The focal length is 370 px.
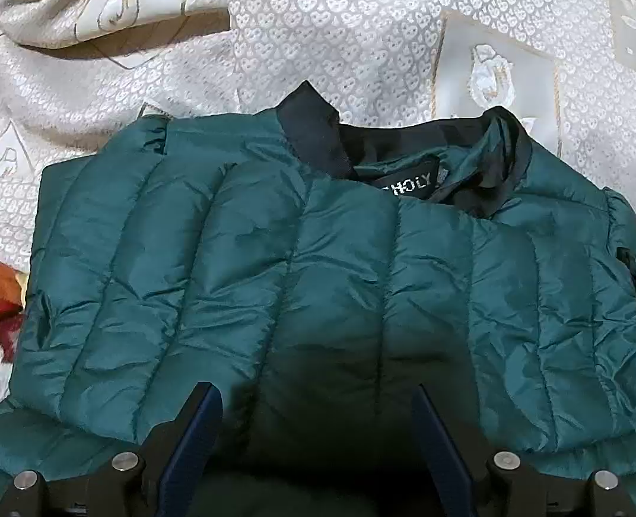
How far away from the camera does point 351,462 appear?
0.131 metres

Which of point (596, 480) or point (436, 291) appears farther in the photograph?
point (436, 291)

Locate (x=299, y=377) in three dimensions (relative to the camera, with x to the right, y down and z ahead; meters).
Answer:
(-0.008, 0.050, 0.149)

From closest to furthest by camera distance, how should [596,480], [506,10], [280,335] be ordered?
[596,480], [280,335], [506,10]

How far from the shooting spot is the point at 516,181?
0.717 feet

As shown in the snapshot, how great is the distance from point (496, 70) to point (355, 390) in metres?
0.251

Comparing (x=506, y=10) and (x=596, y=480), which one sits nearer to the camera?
(x=596, y=480)

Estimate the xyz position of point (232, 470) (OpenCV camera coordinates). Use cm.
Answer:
(-3.5, 8.7, 12.9)

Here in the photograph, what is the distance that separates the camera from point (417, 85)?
0.760 feet

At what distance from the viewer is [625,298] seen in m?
0.178

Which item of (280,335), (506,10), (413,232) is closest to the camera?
(280,335)

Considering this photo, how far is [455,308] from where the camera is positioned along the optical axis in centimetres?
17.7

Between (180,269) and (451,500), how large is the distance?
15.6 cm

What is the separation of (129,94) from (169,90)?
3.5 cm

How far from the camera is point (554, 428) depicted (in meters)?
0.140

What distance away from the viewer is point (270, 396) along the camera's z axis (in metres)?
0.143

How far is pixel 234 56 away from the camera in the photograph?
0.237 metres

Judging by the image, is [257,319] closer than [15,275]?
Yes

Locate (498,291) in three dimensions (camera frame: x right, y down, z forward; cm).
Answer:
(10.0, 1.6, 18.4)

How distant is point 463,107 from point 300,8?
0.136 m

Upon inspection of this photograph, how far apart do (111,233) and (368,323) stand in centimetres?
14.6

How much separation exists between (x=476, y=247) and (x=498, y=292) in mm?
29

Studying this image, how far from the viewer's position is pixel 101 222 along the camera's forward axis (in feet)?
0.595
